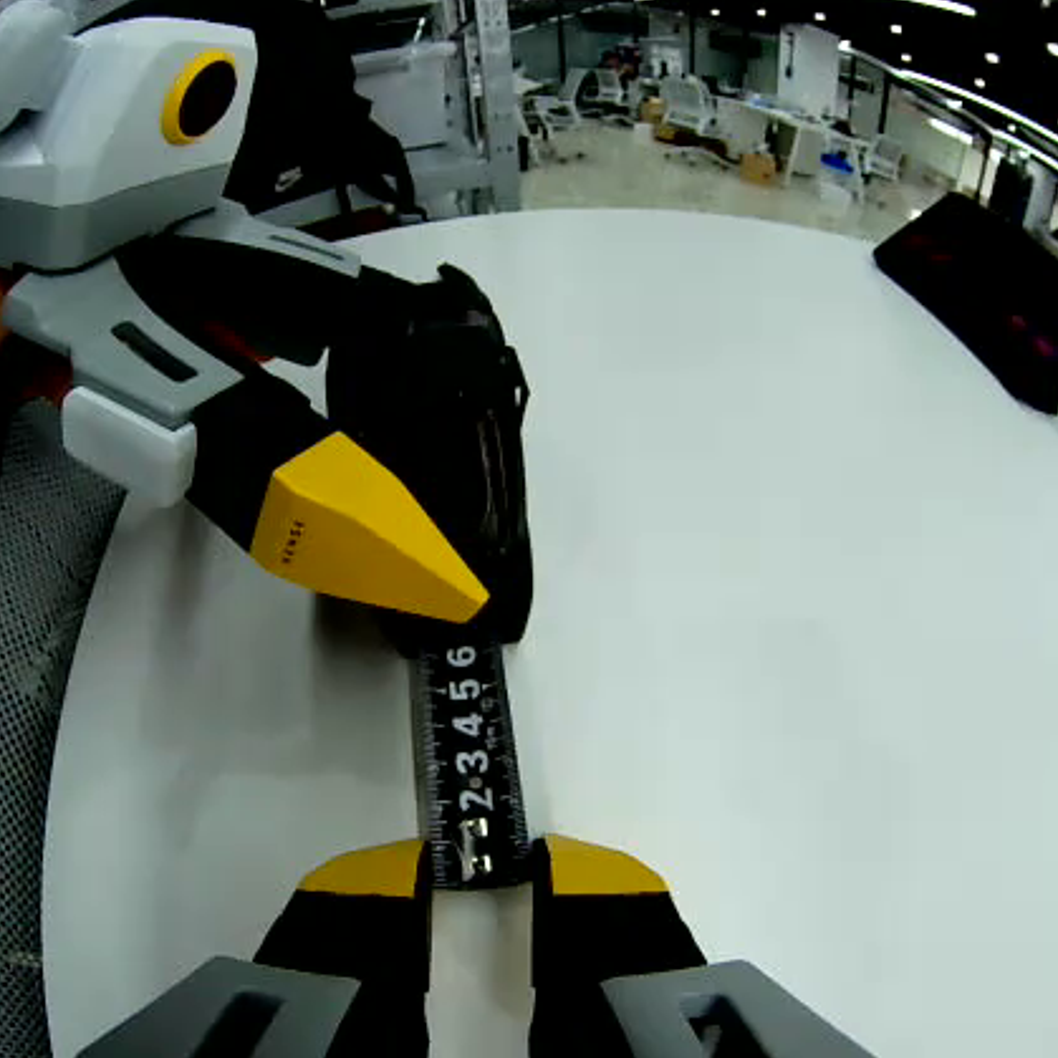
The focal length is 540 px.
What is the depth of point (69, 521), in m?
0.206
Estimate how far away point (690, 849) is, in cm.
12.2
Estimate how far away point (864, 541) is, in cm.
17.3
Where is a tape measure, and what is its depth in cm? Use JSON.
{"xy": [468, 778], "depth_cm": 11.7}
